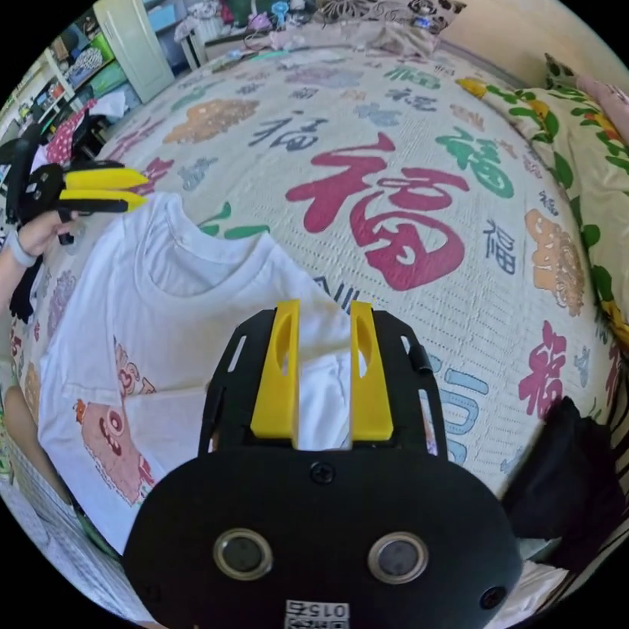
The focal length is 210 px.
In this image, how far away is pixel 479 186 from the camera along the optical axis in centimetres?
22.1

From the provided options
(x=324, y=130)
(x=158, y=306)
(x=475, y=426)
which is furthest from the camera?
(x=324, y=130)

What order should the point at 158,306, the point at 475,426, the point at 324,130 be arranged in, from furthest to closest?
the point at 324,130 > the point at 158,306 > the point at 475,426

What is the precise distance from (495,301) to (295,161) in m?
0.303

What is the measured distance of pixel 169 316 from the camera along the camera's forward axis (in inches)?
7.89

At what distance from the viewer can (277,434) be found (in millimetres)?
60

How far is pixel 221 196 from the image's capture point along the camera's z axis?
23.3 cm

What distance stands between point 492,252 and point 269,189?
286mm

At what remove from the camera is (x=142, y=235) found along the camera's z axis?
23.2 centimetres

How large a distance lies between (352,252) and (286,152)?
7.17 inches

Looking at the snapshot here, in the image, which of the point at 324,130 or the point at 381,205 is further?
the point at 324,130

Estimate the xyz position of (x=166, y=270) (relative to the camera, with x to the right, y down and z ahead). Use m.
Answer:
(-0.172, -0.049, 0.212)

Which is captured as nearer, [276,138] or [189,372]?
[189,372]

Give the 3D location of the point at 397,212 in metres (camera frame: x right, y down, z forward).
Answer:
(0.092, -0.115, 0.213)

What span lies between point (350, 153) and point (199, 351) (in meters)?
0.302

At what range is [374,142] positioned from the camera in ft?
0.792

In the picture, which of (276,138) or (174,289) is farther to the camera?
(276,138)

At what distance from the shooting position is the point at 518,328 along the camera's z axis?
18.4cm

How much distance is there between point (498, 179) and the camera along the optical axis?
0.739ft

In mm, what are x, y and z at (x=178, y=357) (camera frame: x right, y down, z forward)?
(-140, 44, 194)

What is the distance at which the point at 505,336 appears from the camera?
183mm

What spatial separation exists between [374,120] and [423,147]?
9.5 centimetres

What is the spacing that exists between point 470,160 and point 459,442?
1.309 feet
